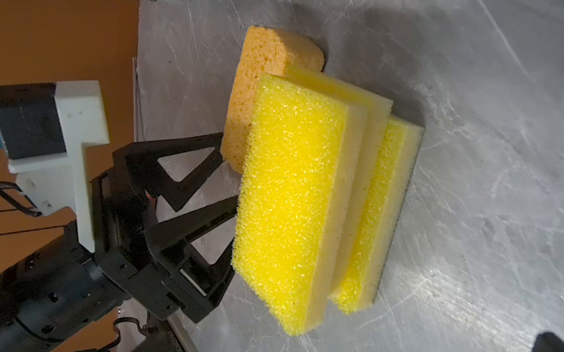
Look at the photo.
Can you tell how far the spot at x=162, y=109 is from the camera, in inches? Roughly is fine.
21 inches.
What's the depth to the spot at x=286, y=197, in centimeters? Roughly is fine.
18 centimeters.
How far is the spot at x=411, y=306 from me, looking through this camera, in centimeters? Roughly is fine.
20 centimeters.
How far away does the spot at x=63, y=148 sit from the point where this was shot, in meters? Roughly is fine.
0.22 meters.
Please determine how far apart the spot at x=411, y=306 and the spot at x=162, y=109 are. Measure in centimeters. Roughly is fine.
45 centimeters.
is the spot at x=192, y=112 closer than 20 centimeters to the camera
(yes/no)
No.
